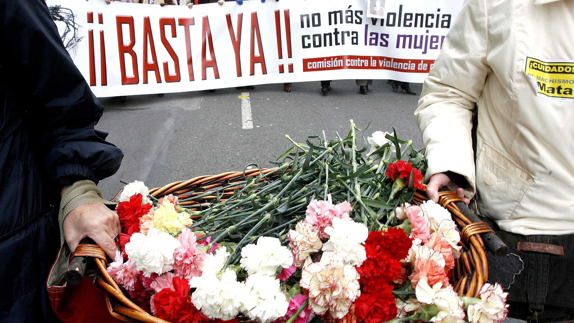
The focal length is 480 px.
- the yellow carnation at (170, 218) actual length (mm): 62
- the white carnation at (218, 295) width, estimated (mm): 70
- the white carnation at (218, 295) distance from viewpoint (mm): 606
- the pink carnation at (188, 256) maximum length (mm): 73
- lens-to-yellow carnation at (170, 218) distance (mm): 759
